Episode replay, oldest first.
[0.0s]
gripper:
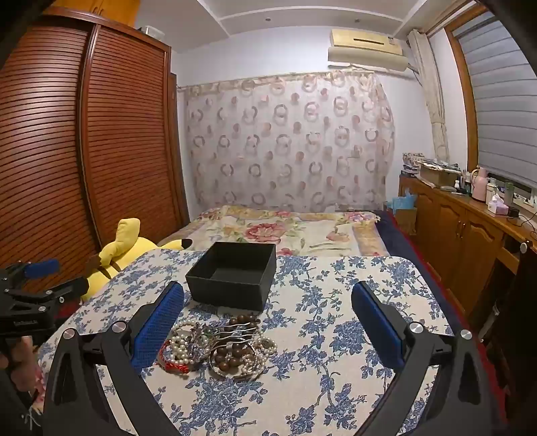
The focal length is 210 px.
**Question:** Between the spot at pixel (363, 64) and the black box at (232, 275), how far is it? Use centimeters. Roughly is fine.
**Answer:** 242 cm

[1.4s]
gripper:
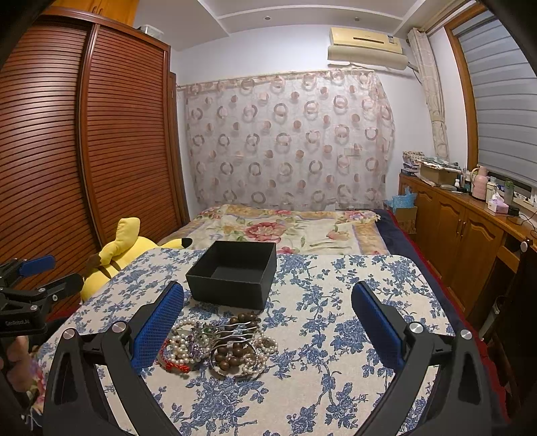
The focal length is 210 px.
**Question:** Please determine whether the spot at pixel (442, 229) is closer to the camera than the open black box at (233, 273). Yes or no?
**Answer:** no

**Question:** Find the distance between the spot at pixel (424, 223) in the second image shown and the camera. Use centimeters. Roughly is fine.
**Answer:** 142 cm

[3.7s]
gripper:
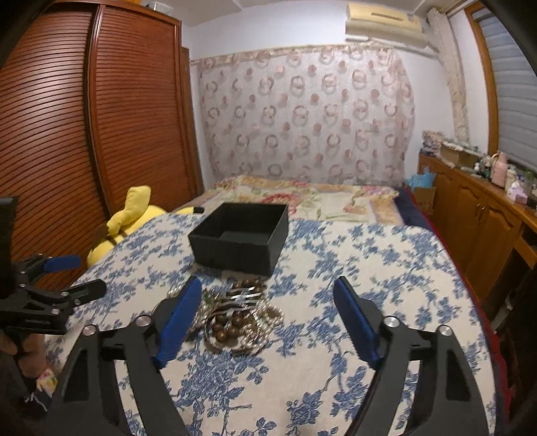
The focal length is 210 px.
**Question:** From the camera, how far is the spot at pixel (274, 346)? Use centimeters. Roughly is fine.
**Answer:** 19 cm

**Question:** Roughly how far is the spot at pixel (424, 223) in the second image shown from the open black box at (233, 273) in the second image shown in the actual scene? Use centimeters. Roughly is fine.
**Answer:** 176 cm

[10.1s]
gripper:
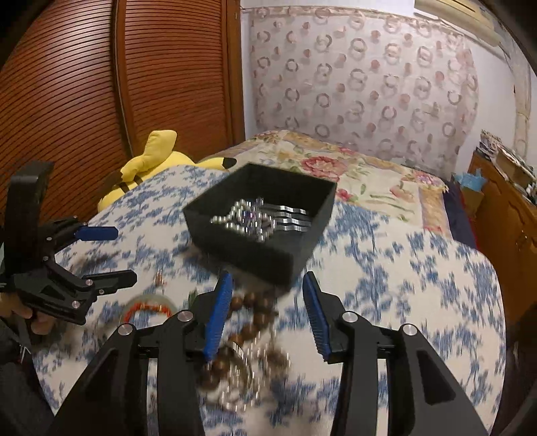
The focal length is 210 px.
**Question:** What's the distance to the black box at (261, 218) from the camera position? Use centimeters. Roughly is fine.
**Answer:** 25 cm

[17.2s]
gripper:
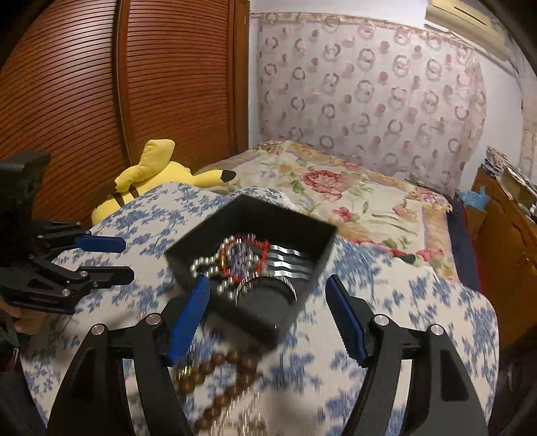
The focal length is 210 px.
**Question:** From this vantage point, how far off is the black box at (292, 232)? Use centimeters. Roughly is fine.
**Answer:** 24 cm

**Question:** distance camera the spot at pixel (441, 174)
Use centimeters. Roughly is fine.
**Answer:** 137 cm

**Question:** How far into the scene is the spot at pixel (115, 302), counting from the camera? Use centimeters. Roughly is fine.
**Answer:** 19 cm

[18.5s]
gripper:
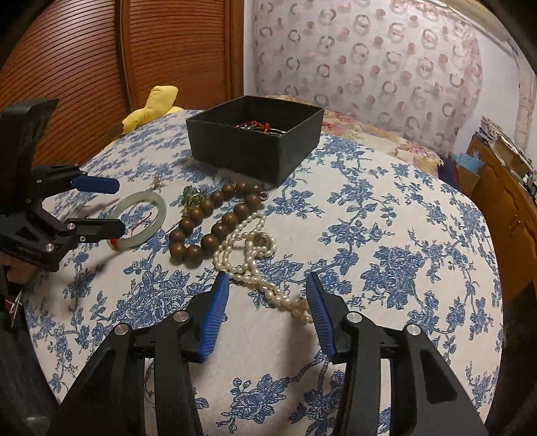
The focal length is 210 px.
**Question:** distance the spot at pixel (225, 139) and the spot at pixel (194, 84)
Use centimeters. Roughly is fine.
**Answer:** 106 cm

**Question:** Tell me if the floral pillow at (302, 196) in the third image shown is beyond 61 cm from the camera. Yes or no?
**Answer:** yes

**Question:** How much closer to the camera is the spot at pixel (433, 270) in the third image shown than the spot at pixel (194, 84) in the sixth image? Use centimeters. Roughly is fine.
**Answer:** 67 cm

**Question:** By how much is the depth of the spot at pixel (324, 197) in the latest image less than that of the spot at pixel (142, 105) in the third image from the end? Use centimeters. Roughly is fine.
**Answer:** 47 cm

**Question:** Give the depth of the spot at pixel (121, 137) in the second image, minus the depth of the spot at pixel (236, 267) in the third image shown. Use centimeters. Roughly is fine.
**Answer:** 54 cm

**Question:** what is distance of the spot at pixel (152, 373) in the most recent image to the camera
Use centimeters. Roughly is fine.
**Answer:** 9 cm

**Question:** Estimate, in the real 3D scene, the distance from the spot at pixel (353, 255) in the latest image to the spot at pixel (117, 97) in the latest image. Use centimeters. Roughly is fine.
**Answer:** 103 cm

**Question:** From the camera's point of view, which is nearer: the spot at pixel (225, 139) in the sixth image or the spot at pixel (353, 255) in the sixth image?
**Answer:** the spot at pixel (353, 255) in the sixth image

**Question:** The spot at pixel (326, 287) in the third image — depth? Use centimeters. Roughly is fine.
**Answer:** 26 cm

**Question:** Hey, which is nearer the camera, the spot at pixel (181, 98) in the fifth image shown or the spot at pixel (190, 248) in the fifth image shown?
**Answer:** the spot at pixel (190, 248) in the fifth image shown

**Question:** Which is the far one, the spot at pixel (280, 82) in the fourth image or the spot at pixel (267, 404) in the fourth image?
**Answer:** the spot at pixel (280, 82) in the fourth image

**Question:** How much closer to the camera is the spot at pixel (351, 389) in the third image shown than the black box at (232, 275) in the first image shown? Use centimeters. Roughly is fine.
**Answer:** 27 cm

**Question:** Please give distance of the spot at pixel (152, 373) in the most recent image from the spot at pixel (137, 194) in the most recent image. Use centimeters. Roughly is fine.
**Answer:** 19 cm

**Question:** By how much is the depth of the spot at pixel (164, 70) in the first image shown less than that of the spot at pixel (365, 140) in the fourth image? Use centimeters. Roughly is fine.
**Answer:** 68 cm

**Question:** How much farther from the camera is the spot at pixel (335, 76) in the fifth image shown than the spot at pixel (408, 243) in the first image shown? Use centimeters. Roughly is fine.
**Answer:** 49 cm

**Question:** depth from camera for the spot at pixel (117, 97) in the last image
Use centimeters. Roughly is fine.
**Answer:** 59 cm

